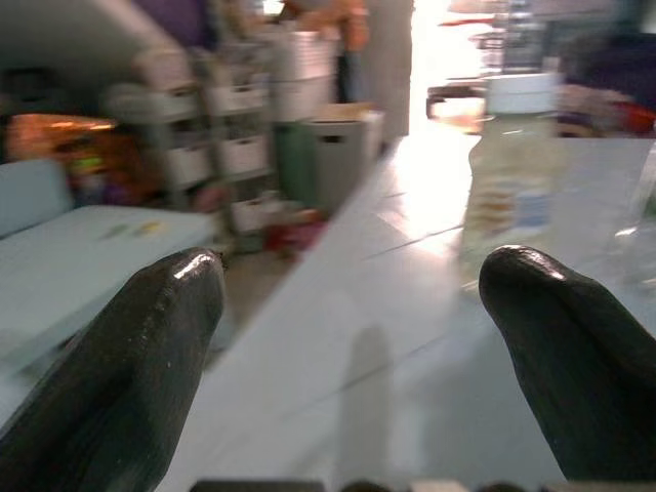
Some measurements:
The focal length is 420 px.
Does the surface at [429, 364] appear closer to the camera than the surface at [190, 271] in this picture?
no

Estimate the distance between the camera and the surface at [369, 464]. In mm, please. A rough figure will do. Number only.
176

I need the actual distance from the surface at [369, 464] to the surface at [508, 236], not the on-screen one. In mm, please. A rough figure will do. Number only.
157

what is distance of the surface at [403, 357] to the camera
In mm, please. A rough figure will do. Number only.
234

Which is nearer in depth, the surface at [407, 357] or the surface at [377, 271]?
surface at [407, 357]

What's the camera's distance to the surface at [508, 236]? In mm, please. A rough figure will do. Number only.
256

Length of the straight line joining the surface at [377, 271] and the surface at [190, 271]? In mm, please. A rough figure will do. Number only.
249

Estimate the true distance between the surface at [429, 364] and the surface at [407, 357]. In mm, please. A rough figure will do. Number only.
13

